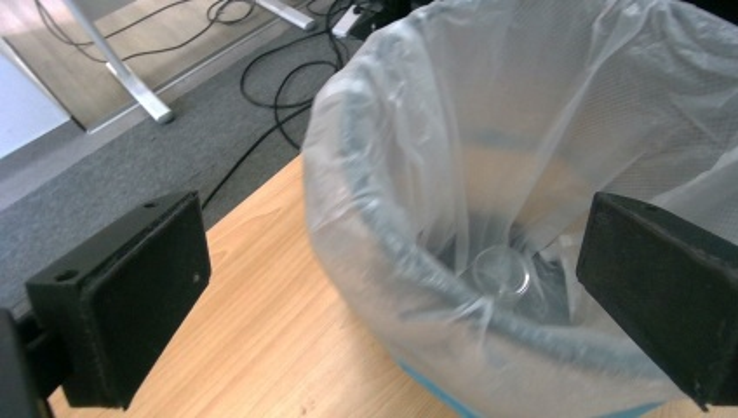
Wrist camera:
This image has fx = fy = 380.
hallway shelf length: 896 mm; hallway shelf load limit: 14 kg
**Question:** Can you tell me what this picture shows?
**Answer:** A robot's black gripper fingers are positioned around a bin lined with a translucent plastic bag on a wooden surface, with cables on a grey carpet behind it.

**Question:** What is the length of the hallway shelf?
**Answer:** 896 mm

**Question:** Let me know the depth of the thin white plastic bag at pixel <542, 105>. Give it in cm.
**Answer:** 29.0 cm.

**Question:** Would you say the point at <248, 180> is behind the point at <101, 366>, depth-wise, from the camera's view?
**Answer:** Yes.

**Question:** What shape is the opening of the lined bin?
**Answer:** Roughly round

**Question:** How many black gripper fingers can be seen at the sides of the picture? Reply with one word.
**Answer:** Two

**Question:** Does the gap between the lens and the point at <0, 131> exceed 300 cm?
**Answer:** No.

